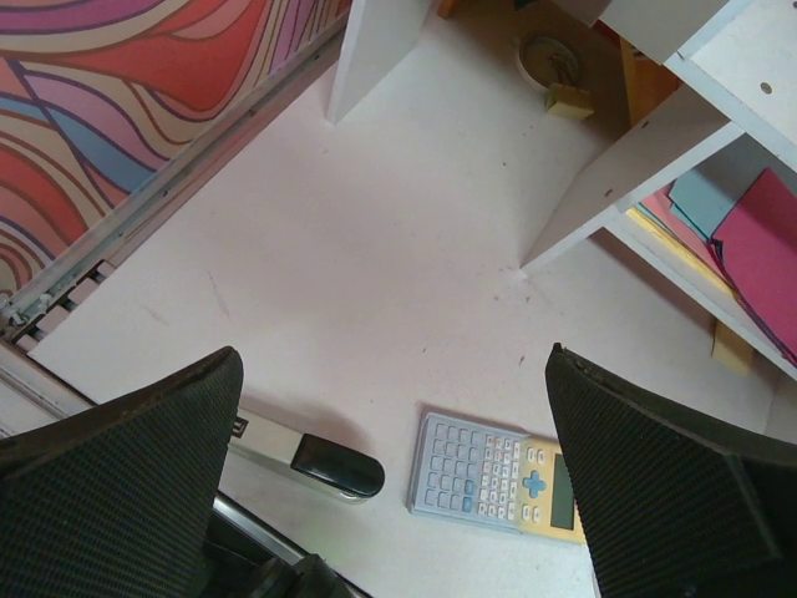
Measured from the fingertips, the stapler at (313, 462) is 21.4 centimetres away.
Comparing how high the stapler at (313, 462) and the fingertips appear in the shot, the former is lower.
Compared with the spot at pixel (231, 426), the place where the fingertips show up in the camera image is higher.
